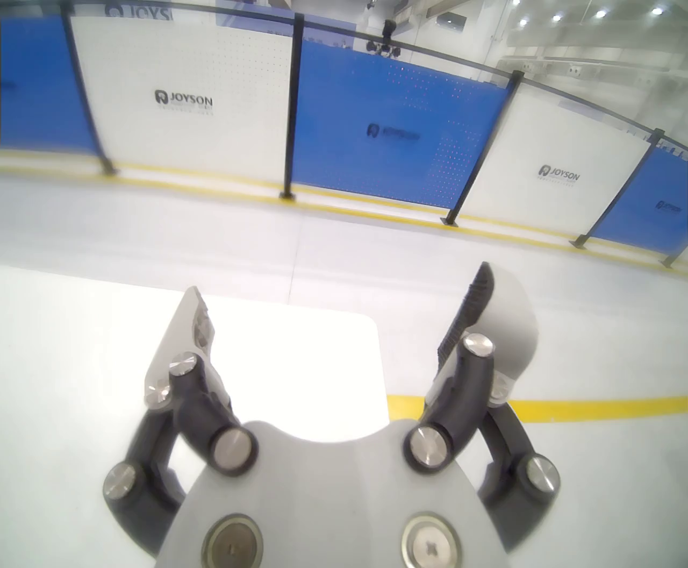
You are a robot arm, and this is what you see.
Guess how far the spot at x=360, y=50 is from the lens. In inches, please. I'd say 62.0 inches.
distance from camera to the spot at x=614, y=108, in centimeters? Around 180.8 centimeters.
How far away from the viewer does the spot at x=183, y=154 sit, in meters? The camera is 1.953 meters from the spot at x=183, y=154.
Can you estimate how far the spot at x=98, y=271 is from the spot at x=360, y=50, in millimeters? My estimate is 1976 millimeters.
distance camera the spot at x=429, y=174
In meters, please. The spot at x=429, y=174 sits about 2.083 meters away.
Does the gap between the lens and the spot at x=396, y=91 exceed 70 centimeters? Yes.
